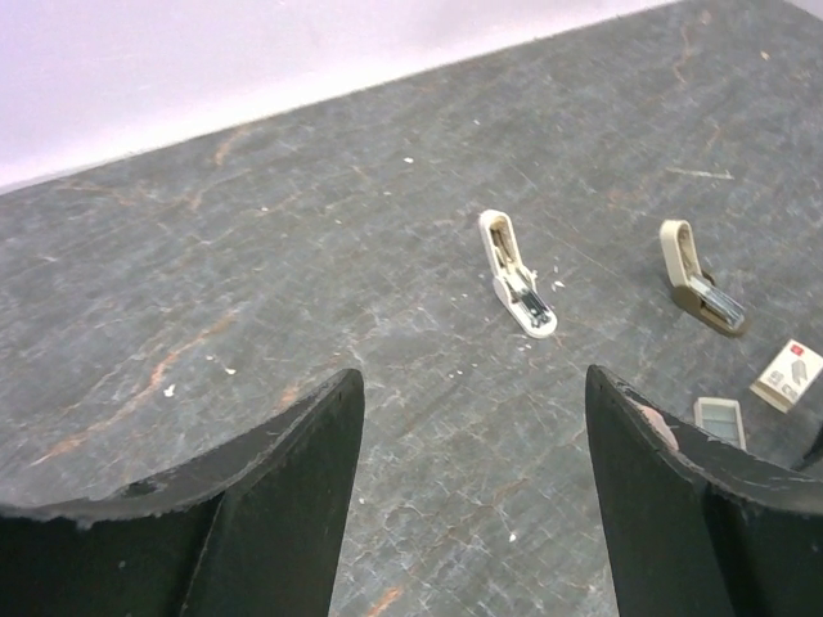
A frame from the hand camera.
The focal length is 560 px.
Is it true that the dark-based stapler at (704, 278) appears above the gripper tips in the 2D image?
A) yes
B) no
A) yes
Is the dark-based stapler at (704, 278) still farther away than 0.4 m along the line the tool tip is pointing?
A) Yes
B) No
B) No
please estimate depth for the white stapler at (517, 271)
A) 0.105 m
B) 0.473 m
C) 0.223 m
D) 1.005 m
B) 0.473 m
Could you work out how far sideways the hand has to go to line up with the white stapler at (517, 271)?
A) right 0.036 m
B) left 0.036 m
A) right 0.036 m
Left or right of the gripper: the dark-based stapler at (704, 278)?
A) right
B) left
A) right
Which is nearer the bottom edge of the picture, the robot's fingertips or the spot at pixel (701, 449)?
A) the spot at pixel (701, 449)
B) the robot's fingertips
A) the spot at pixel (701, 449)
